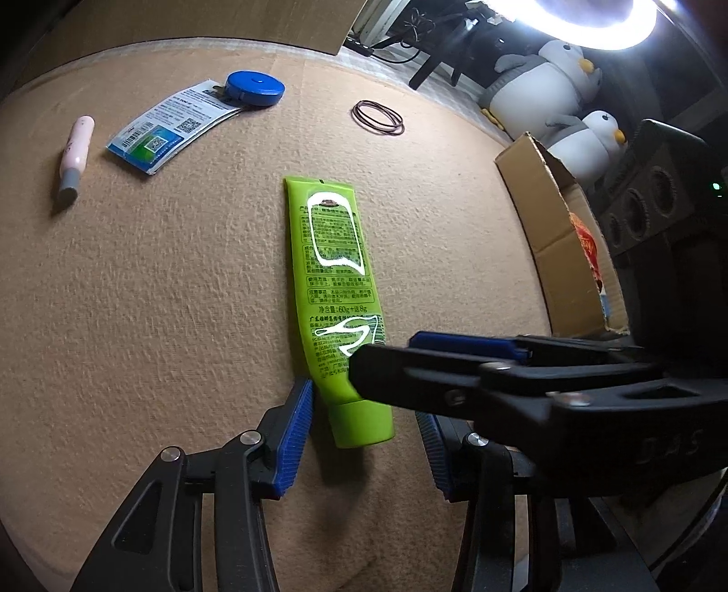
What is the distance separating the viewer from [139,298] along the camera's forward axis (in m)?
0.10

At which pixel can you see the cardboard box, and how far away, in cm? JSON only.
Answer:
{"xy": [553, 237], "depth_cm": 23.6}

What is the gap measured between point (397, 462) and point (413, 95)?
15.01 inches

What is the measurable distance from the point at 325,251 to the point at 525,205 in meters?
0.26

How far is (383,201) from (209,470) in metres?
0.18

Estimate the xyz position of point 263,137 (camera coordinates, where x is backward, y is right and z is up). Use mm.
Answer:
(-156, -69, 117)

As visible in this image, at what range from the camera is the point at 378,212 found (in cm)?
17.8

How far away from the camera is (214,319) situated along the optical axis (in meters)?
0.11

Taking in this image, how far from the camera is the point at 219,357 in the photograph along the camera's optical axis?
111 millimetres

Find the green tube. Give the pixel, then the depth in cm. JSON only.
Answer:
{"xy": [335, 290], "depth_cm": 13.1}

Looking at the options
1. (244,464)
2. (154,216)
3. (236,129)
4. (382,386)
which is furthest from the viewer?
(236,129)

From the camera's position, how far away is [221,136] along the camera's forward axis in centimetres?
14.2

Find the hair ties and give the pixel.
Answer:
[377, 117]

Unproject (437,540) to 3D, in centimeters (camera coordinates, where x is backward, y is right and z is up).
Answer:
(-12.4, 4.5, -14.1)

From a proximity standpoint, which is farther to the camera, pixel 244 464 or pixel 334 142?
pixel 334 142

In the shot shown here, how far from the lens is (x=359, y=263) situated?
0.14m

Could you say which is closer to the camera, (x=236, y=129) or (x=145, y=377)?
(x=145, y=377)

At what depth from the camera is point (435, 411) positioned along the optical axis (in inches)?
2.80

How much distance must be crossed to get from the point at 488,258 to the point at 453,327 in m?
0.09

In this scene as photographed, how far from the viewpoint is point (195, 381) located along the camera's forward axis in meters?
0.10

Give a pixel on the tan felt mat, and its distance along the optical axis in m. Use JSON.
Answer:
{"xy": [135, 290], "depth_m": 0.099}
